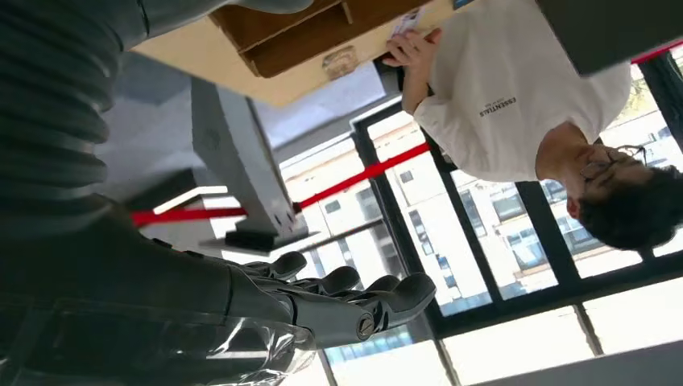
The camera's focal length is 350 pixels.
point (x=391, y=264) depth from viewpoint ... 395 cm
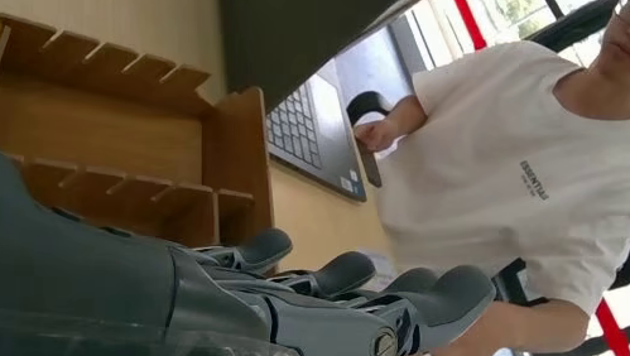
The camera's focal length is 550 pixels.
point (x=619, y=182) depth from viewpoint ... 77 cm
